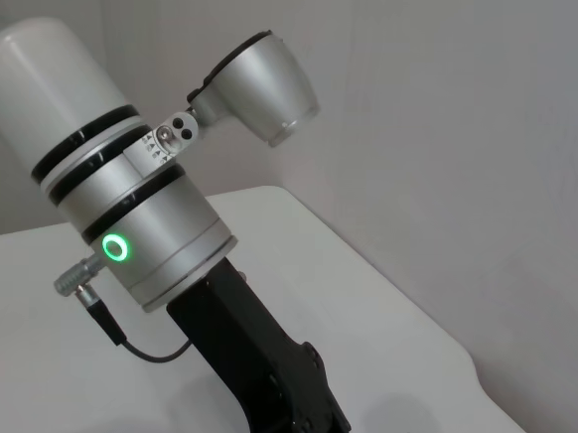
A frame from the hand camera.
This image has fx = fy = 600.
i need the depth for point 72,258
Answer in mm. ~655 millimeters.
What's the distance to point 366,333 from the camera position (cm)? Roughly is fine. ~58 centimeters.
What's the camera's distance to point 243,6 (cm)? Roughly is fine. ~76 centimeters.
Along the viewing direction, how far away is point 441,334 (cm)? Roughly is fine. ~59 centimeters.
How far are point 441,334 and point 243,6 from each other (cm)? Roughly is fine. ~47 centimeters.
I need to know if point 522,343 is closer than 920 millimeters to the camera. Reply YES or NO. YES.
